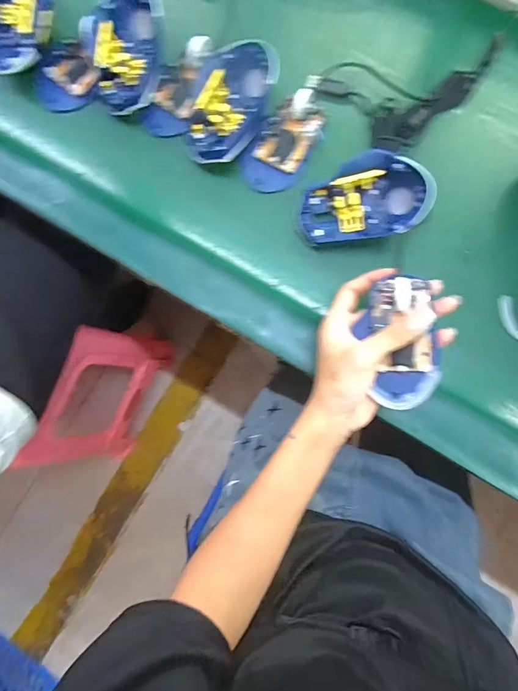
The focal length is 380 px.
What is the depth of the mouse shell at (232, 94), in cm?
39.4
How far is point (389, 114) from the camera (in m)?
0.389
